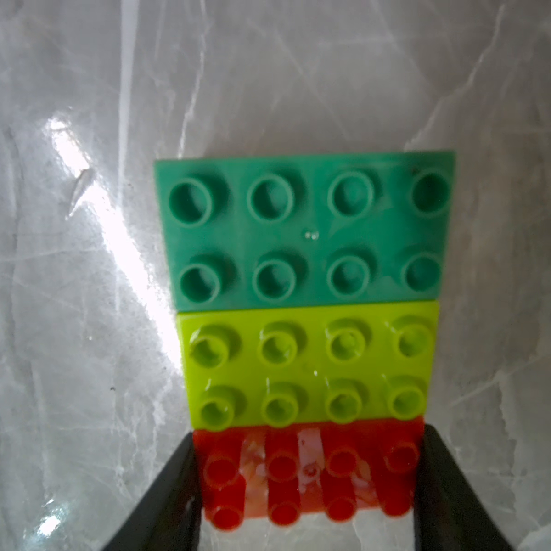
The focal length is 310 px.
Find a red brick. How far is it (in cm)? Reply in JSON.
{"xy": [307, 472], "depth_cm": 8.2}
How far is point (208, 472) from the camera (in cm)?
7.5
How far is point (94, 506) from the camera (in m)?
0.14
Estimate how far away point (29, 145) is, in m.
0.10
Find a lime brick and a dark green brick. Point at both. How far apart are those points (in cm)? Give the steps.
Lime brick: pixel (307, 365), depth ≈ 7.3 cm
Dark green brick: pixel (304, 229), depth ≈ 6.4 cm
Difference across the image ≈ 2.9 cm
Depth difference = 7.3 - 6.4 = 0.9 cm
Total distance = √(difference across the image² + depth difference²) = √(2.9² + 0.9²) = 3.0 cm
